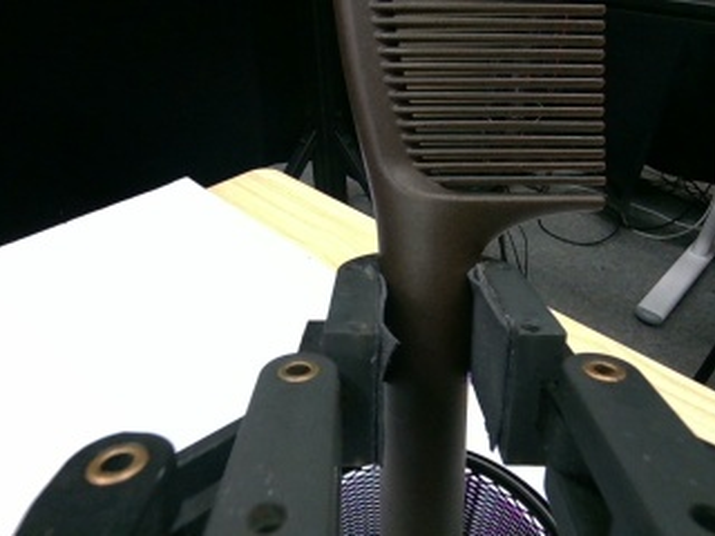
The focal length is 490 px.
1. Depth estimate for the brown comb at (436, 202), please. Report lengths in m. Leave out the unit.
0.081
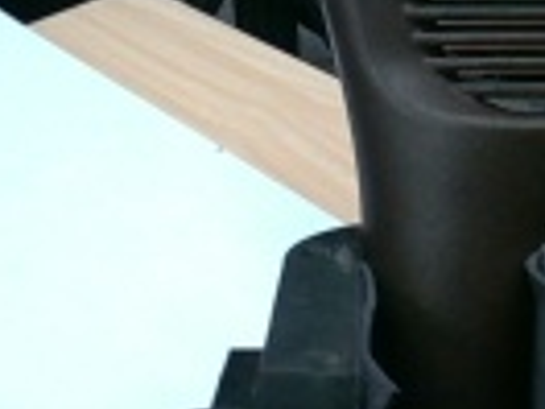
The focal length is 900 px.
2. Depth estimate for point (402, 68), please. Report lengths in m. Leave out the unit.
0.081
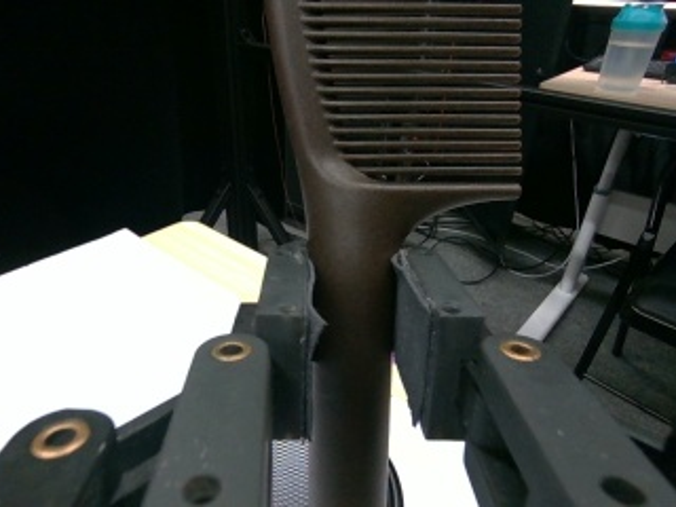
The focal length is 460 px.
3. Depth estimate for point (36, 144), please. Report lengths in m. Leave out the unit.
0.865
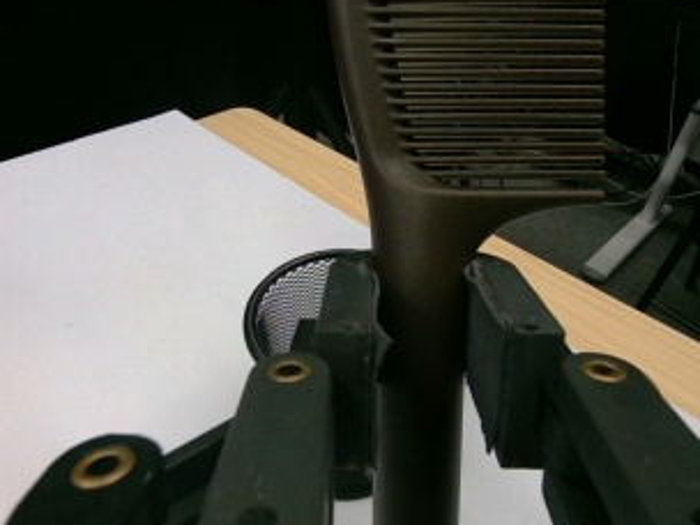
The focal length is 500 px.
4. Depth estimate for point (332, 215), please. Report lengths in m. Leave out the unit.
0.454
